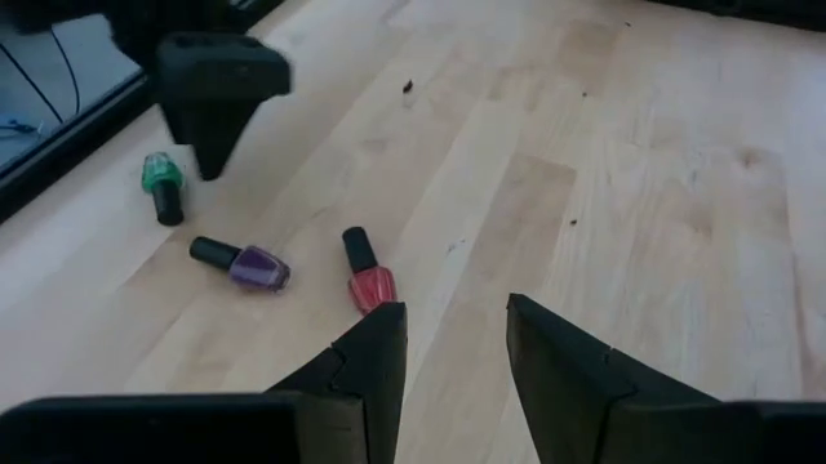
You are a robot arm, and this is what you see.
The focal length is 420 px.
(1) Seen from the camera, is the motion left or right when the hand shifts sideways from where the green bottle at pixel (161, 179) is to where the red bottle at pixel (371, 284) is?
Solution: right
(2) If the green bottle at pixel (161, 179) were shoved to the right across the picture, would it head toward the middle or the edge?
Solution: the middle
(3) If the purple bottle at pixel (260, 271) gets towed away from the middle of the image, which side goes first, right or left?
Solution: left
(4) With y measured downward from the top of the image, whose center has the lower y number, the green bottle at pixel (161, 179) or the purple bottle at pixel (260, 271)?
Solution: the green bottle
